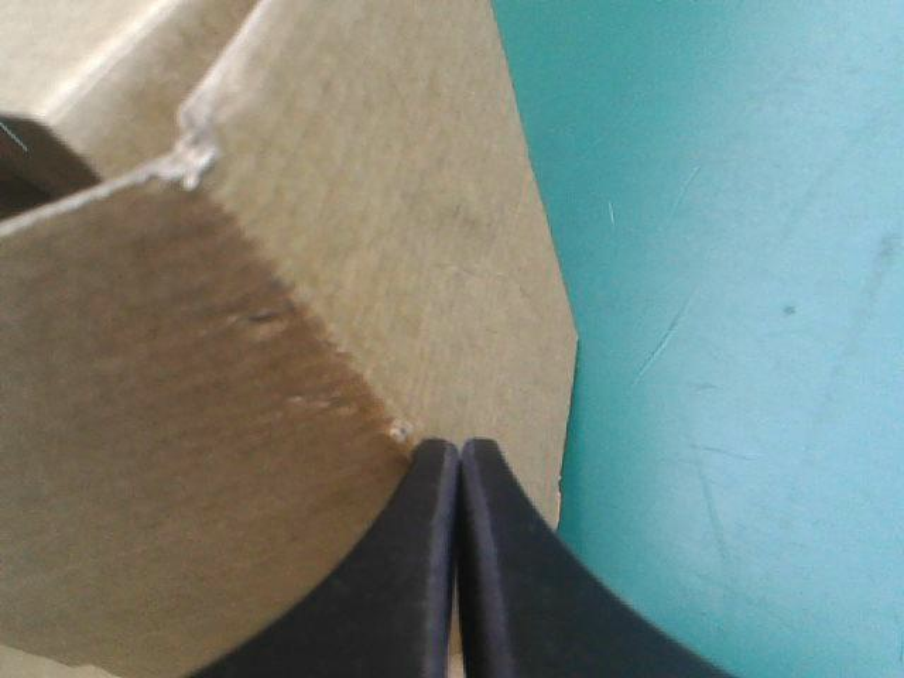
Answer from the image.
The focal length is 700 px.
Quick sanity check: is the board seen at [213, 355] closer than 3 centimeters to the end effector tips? No
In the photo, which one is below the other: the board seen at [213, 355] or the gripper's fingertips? The gripper's fingertips
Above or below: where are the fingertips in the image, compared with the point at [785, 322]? Below
